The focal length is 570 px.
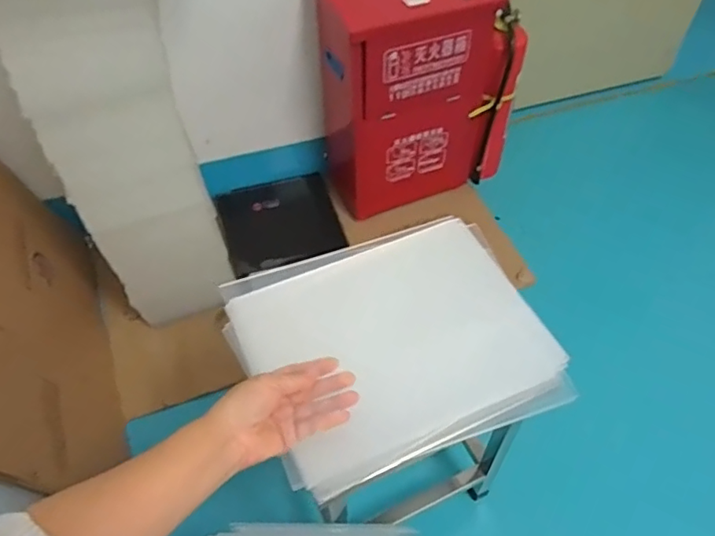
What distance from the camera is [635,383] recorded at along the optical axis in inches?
56.79

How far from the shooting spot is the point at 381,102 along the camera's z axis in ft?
4.17

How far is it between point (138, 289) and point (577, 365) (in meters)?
1.15

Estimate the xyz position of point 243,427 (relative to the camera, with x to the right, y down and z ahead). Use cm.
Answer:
(-9.6, 13.7, 48.9)

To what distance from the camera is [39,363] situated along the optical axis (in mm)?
1002

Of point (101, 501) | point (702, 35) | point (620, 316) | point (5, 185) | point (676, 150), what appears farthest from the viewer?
point (702, 35)

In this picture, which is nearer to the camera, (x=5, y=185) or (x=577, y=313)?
(x=5, y=185)

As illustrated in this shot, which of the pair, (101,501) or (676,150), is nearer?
(101,501)

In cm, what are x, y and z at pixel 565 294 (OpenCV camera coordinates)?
(60.2, 7.6, 159.7)

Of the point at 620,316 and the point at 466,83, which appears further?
the point at 620,316

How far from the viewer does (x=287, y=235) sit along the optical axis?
1.53 m

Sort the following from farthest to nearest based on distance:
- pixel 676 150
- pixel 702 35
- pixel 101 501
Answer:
pixel 702 35 → pixel 676 150 → pixel 101 501

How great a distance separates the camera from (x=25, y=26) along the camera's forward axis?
0.84m

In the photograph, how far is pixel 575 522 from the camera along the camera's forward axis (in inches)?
53.03

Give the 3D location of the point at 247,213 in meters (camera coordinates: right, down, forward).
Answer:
(-0.288, -0.144, 1.562)

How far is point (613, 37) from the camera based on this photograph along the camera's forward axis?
184.5 centimetres

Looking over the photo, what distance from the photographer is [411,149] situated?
4.663 ft

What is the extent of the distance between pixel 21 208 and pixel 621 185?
152.5 centimetres

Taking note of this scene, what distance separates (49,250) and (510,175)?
119.3 cm

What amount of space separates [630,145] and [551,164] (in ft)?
0.97

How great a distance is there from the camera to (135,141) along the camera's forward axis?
3.293 ft

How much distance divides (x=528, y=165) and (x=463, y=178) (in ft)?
0.81

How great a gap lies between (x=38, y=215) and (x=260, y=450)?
1.00 meters
